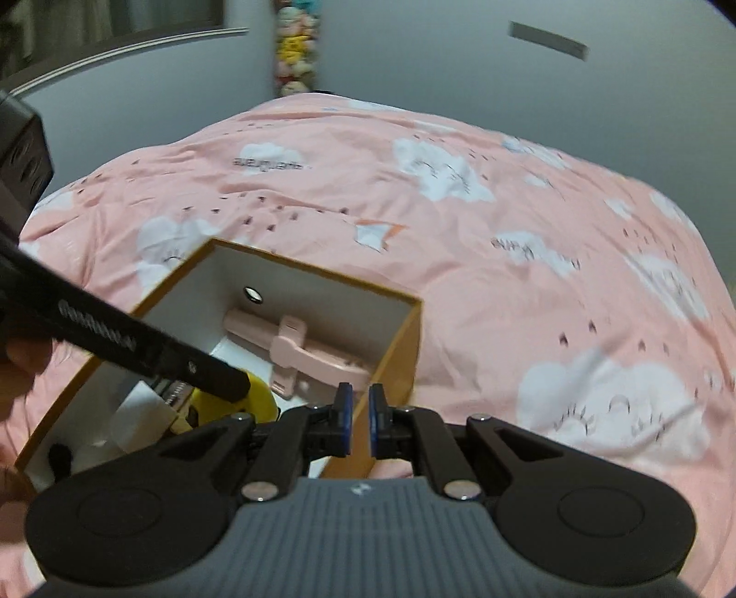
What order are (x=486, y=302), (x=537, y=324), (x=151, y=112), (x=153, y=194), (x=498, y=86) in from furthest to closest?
(x=498, y=86) → (x=151, y=112) → (x=153, y=194) → (x=486, y=302) → (x=537, y=324)

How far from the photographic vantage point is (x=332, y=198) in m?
0.56

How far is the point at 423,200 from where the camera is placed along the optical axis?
2.000 feet

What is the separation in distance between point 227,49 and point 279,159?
153.6cm

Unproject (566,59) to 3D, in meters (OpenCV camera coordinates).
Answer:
(1.067, -1.303, 1.183)

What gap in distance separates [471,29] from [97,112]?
1916 mm

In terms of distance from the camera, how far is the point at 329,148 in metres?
0.68

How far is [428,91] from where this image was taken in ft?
5.46

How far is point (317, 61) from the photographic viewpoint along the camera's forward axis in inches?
71.06

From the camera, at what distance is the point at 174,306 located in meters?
0.29

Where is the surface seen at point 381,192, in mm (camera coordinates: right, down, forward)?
(36, -209, 586)

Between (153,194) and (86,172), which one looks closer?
(153,194)

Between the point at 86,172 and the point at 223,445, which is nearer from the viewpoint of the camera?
the point at 223,445

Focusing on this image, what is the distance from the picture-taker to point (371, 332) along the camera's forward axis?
0.29m

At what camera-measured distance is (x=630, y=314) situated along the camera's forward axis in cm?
42.6

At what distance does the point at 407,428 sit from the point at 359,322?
0.19 metres

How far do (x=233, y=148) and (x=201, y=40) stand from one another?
136.2cm

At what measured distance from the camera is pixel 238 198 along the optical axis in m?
0.52

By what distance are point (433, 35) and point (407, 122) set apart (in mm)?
1169

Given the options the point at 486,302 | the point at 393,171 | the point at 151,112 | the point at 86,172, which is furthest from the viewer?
the point at 151,112

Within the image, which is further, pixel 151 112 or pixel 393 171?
pixel 151 112

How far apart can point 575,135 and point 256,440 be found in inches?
79.59

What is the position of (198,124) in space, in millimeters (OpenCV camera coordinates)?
(-907, -1038, 1562)
